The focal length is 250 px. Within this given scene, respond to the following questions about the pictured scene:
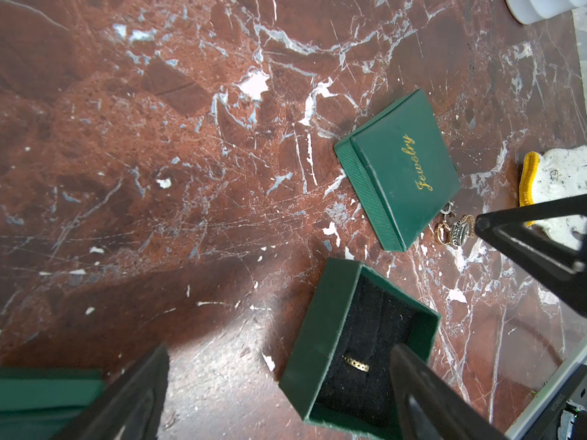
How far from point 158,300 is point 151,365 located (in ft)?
0.15

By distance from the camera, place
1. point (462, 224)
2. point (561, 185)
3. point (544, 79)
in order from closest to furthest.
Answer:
point (462, 224) < point (561, 185) < point (544, 79)

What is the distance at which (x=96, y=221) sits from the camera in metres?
0.11

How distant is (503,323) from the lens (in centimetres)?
27.5

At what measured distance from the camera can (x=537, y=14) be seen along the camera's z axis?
0.30 m

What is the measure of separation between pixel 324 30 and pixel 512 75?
274 millimetres

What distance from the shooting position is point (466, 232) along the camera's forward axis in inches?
9.74

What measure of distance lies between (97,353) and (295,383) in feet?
0.33

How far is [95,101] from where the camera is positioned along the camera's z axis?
0.368 ft

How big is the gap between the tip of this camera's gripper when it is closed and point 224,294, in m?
0.06

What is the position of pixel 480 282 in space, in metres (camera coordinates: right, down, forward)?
(0.187, 0.059, 0.258)

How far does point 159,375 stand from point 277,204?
0.10m

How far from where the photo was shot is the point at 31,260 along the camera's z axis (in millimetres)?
99

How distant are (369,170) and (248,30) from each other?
0.367 feet

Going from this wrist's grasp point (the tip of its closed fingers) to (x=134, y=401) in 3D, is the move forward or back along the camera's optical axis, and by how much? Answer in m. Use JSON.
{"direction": "back", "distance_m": 0.024}

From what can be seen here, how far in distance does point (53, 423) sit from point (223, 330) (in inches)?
2.80

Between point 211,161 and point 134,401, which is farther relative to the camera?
point 211,161

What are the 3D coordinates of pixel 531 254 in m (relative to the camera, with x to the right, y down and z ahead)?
(0.155, 0.021, 0.171)

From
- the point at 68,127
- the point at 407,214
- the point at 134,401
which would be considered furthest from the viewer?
the point at 407,214

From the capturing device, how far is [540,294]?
317 millimetres

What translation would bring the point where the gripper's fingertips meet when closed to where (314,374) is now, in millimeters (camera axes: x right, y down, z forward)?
(16, 25, 34)

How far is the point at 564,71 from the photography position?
0.39 meters

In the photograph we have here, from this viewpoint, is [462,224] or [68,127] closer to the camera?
[68,127]

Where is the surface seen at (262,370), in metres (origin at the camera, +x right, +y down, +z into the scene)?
(-0.019, 0.083, 0.146)

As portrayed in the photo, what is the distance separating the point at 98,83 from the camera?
0.11 metres

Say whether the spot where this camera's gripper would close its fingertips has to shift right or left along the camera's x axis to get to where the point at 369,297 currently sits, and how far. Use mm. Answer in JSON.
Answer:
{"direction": "right", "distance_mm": 54}

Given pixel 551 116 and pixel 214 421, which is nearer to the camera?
pixel 214 421
